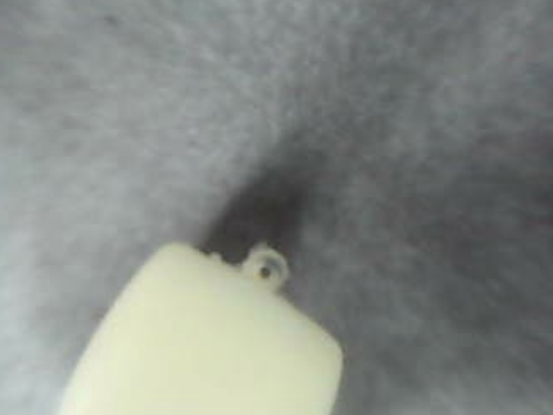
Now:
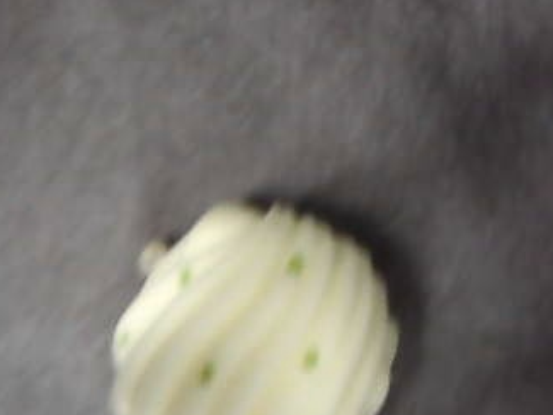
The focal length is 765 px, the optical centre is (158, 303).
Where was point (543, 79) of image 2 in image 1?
out of view
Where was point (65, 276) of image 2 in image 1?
out of view
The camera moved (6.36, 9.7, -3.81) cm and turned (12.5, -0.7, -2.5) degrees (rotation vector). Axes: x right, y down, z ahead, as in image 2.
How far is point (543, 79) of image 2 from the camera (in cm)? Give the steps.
Same point in image 1: out of view, so can't triangulate
Depth by eye ≈ 14.8 cm
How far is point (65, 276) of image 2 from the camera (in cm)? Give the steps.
Same point in image 1: out of view, so can't triangulate
Depth by eye ≈ 17.5 cm
